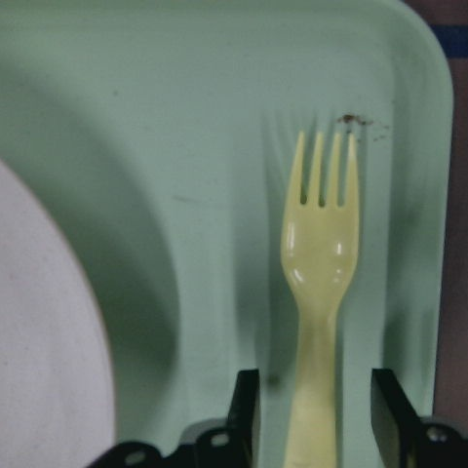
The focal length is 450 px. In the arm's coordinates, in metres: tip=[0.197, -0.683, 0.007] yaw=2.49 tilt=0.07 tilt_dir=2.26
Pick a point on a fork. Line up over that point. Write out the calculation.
Fork: pixel (320, 226)
Spot straight below the gripper: (315, 398)
Gap right in the image ≈ 0.002 m
Gap up in the image ≈ 0.062 m
Image right, in the arm's axes = (cos(yaw), sin(yaw)) = (cos(2.49), sin(2.49)) = (-0.795, 0.606)
Image up, in the arm's axes = (-sin(yaw), cos(yaw)) = (-0.606, -0.795)
Move = gap right · image right + gap up · image up = 0.002 · (-0.795, 0.606) + 0.062 · (-0.606, -0.795) = (-0.039, -0.048) m
New position = tip + move = (0.197, -0.683) + (-0.039, -0.048) = (0.158, -0.731) m
Length of the move = √((-0.039)² + (-0.048)²) = 0.062 m
Already lined up (within 0.02 m)? 0.062 ≥ 0.02, so no
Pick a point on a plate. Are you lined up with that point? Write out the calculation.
Plate: pixel (40, 385)
Spot straight below the gripper: (315, 398)
Gap right in the image ≈ -0.094 m
Gap up in the image ≈ 0.010 m
Image right, in the arm's axes = (cos(yaw), sin(yaw)) = (cos(2.49), sin(2.49)) = (-0.795, 0.606)
Image up, in the arm's axes = (-sin(yaw), cos(yaw)) = (-0.606, -0.795)
Move = gap right · image right + gap up · image up = -0.094 · (-0.795, 0.606) + 0.010 · (-0.606, -0.795) = (0.069, -0.065) m
New position = tip + move = (0.197, -0.683) + (0.069, -0.065) = (0.266, -0.748) m
Length of the move = √(0.069² + (-0.065)²) = 0.095 m
Lined up (within 0.02 m)? 0.095 ≥ 0.02, so no
